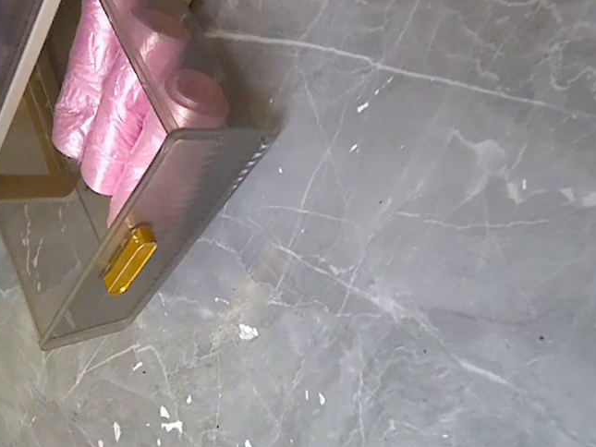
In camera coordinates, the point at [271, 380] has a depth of 334mm.
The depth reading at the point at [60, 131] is 377mm.
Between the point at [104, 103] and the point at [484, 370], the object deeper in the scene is the point at [104, 103].
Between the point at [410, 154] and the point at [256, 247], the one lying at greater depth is the point at [256, 247].
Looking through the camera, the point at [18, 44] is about 325mm away.
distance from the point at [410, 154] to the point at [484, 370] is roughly 86mm
